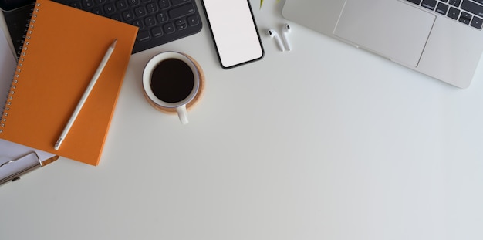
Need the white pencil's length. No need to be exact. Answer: That's around 194 mm.
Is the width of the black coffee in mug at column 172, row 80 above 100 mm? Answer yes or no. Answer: No
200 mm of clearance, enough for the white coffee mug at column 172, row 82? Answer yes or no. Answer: Yes
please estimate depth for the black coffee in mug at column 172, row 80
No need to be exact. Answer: Estimated at 945 mm.
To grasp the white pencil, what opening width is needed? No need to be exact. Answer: Maybe 7 mm.
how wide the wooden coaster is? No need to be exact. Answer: About 86 mm, judging by the image.
